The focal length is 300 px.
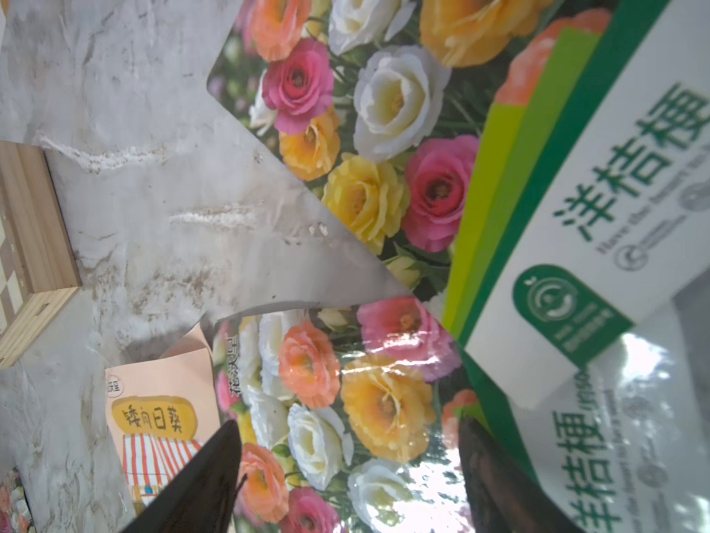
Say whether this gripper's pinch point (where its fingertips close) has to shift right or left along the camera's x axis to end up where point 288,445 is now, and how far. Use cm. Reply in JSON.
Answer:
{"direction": "left", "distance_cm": 3.0}

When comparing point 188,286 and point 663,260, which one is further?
point 188,286

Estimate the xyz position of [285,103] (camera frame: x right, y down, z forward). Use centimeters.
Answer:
(-2.9, -6.4, 12.4)

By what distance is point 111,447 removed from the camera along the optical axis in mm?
231

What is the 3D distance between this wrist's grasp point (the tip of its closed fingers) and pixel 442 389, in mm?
33

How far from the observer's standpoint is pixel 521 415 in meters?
0.092

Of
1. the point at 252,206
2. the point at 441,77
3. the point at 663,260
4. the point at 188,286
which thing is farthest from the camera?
the point at 188,286

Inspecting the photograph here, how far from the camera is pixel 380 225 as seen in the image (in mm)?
108

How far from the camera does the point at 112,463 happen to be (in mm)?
233

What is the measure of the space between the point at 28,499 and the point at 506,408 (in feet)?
1.825

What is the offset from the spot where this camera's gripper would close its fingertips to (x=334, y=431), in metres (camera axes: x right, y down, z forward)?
(-0.008, 0.015, 0.030)

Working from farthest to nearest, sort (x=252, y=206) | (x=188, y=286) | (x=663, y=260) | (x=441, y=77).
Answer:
(x=188, y=286) → (x=252, y=206) → (x=441, y=77) → (x=663, y=260)

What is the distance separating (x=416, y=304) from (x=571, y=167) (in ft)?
0.189

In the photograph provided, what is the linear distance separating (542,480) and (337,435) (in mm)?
72

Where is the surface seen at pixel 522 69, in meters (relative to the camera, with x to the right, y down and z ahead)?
(0.047, -0.052, 0.084)

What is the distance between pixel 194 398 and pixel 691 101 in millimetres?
222

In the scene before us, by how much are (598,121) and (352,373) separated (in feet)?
0.348

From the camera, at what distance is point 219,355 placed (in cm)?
15.9

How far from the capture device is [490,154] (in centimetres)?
8.9

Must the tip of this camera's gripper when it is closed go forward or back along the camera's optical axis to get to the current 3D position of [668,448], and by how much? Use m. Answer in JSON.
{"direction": "back", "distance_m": 0.018}

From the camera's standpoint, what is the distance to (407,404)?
10.9cm

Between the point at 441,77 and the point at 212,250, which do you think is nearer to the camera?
the point at 441,77

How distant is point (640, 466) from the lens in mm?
80

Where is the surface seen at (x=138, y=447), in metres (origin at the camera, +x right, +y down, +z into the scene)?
(-0.144, 0.111, 0.196)

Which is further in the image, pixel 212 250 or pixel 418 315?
pixel 212 250

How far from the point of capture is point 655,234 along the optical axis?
7.5cm

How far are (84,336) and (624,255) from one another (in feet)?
1.099
